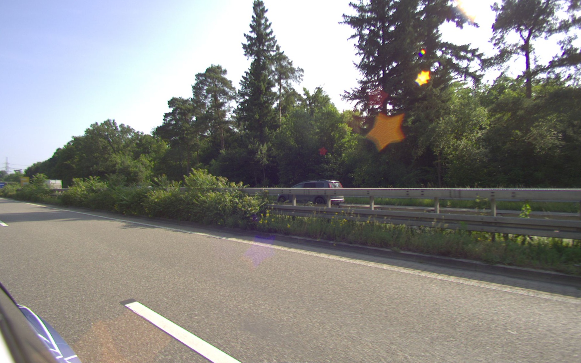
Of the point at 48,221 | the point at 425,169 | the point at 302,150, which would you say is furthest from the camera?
the point at 302,150

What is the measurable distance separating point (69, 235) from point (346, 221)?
8.46m

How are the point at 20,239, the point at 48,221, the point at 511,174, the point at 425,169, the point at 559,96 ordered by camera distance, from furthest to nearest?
1. the point at 425,169
2. the point at 511,174
3. the point at 559,96
4. the point at 48,221
5. the point at 20,239

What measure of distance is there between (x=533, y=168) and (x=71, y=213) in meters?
34.6

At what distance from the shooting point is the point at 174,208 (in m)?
12.2

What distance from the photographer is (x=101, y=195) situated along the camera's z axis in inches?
739

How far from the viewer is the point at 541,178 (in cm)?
2441

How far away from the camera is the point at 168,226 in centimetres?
1156

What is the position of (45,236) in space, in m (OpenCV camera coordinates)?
(-7.30, 1.65, 9.14)

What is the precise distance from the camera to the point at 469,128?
2522 cm

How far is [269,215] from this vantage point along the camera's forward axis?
9.70 metres

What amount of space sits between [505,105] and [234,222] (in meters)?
25.7

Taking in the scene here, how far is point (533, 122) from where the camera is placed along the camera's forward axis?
2214 cm

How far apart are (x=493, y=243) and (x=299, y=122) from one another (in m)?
34.1

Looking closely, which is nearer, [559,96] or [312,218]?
[312,218]

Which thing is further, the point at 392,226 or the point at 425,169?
the point at 425,169

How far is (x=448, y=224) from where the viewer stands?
6231mm

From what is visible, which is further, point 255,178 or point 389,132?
point 255,178

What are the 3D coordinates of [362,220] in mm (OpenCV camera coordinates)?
(1907, 965, 7558)

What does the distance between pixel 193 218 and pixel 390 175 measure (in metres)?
26.7

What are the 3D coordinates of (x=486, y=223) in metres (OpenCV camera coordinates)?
(3.91, 0.81, 5.90)

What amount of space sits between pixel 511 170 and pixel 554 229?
31632 millimetres

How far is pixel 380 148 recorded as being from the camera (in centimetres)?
3380
